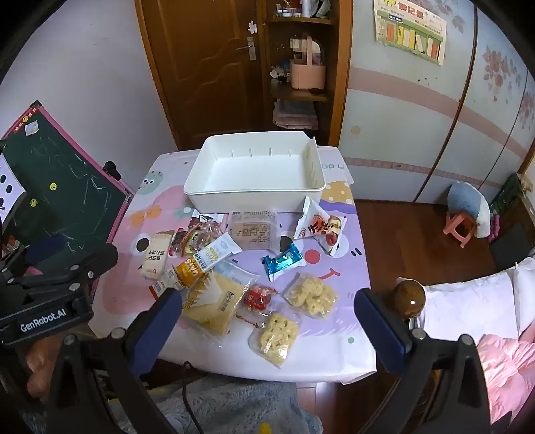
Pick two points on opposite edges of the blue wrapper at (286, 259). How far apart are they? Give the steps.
Actual span: about 7.7 cm
Endpoints: (266, 270), (300, 253)
Apparent span = sqrt((300 - 266)^2 + (270 - 253)^2) = 38 px
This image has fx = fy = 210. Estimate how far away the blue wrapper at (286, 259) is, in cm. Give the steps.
Depth = focal length * actual span / apparent span = 210 * 7.7 / 38 = 42.6 cm
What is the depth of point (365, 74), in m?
0.634
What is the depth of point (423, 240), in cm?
114.2
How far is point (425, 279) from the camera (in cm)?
98.4
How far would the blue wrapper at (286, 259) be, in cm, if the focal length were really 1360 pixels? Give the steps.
Depth = focal length * actual span / apparent span = 1360 * 7.7 / 38 = 275.6 cm
